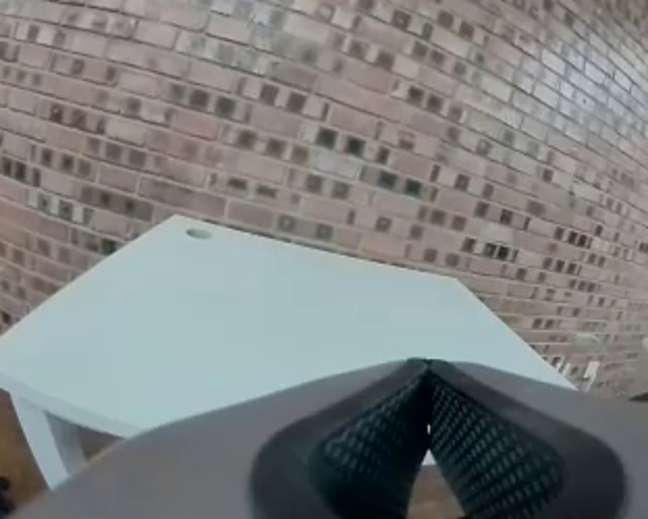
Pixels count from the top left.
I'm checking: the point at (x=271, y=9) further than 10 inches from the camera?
yes
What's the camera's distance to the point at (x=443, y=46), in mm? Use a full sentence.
Along the camera's viewing axis, the point at (x=443, y=46) is 672 millimeters out.
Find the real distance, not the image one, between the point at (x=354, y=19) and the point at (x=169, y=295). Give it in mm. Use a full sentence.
The point at (x=354, y=19) and the point at (x=169, y=295) are 727 millimeters apart.
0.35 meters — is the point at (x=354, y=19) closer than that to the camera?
no
